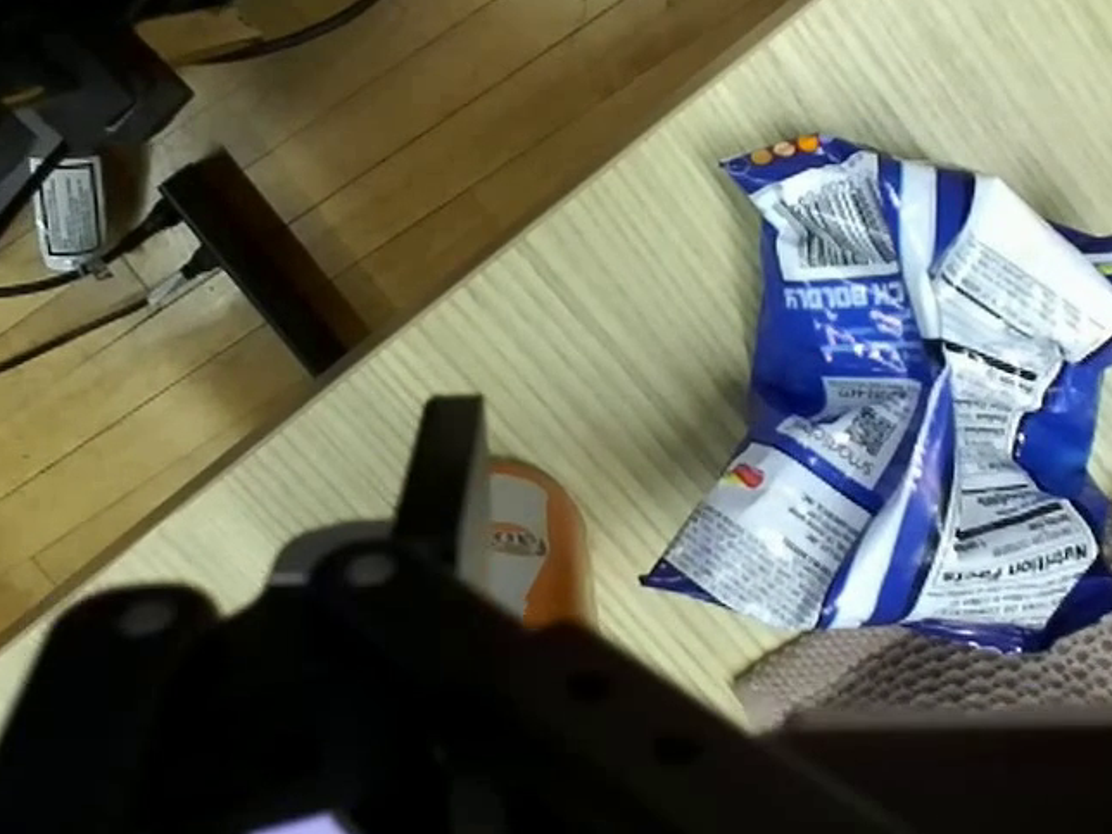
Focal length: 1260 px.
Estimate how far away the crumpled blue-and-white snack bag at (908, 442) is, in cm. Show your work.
True span ≈ 11.4 cm
Edge pixels: (862, 625), (978, 174)
Apparent span = √((978 − 862)² + (625 − 174)²) = 466 px
Depth = focal length × true span ÷ apparent span = 1260 × 11.4 ÷ 466 = 30.8 cm
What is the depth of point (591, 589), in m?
0.36
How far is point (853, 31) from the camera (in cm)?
34.3
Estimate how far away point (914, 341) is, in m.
0.32
